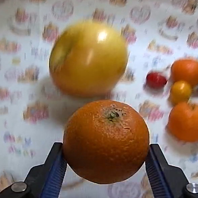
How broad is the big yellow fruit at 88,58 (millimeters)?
~85 millimeters
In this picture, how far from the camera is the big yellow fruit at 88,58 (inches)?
~7.6 inches
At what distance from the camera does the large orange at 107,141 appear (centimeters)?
~9.4 centimeters
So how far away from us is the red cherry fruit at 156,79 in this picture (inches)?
~10.1 inches
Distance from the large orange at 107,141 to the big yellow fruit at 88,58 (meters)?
~0.115 meters
